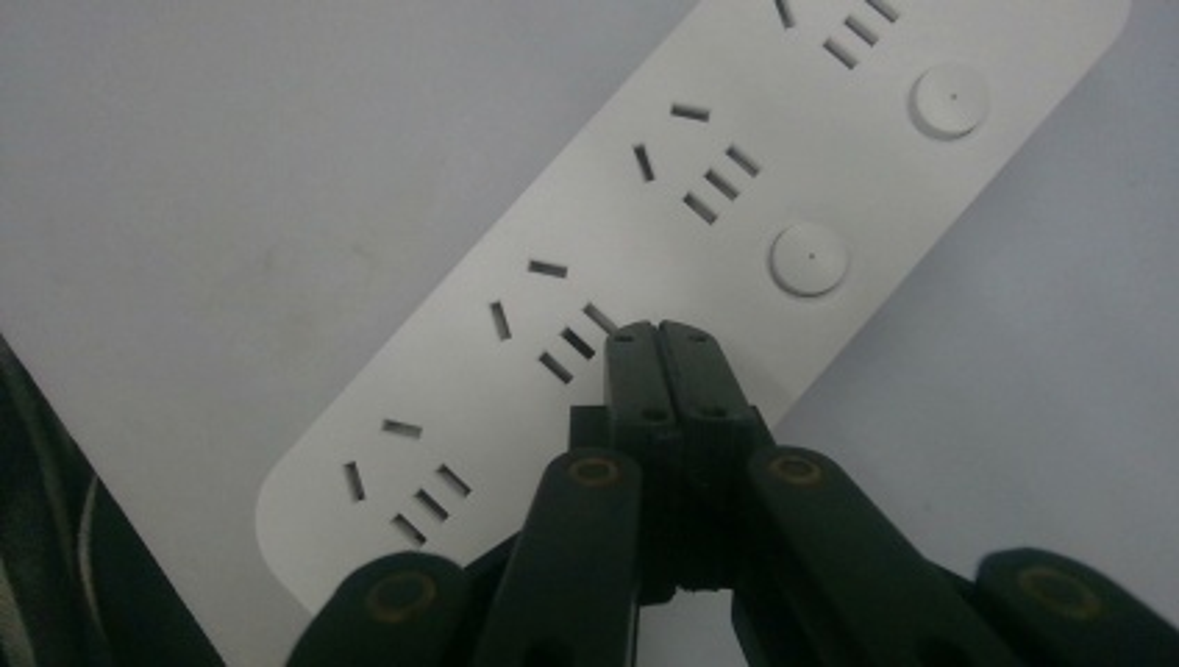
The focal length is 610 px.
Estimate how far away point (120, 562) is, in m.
0.15
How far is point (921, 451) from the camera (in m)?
0.14
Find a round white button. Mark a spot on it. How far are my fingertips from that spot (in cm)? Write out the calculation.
Where the fingertips would meet: pixel (636, 368), depth ≈ 11.2 cm
Round white button: pixel (810, 259), depth ≈ 11.6 cm
Forward = object depth − fingertip depth = 11.6 − 11.2 = 0.4 cm
Right of the fingertips ≈ 3.4 cm
Down from the fingertips ≈ -2.1 cm
Total distance = √(forward² + right² + down²) = √(0.4² + 3.4² + (-2.1)²) = 4.0 cm
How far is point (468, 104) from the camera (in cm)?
15.4
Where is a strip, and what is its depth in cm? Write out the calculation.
Position in the image: (654, 262)
Opposite edges: (556, 156), (808, 387)
Size in the image = √((808 − 556)² + (387 − 156)²) = 342 px
Physical size ≈ 6.7 cm
Distance = focal length × physical size ÷ size in the image = 610 × 6.7 ÷ 342 = 12.0 cm
